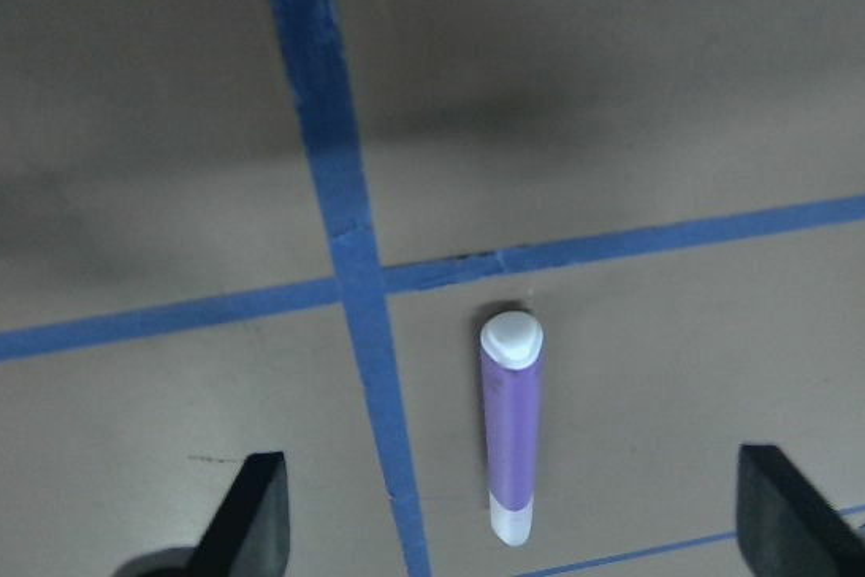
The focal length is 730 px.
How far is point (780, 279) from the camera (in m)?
0.194
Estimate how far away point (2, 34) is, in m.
0.108
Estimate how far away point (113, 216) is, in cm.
13.8
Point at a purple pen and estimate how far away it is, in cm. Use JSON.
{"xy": [512, 335], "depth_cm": 17.5}
